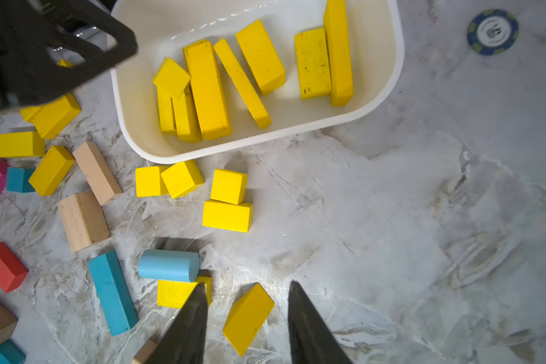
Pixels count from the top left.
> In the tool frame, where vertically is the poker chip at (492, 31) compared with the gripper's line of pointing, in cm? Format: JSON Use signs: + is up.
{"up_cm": 10.9}
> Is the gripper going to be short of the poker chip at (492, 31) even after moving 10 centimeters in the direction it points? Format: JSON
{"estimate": true}
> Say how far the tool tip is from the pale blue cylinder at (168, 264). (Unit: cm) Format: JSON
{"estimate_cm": 16.6}
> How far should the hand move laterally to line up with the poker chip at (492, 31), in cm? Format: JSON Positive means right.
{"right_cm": 23.1}
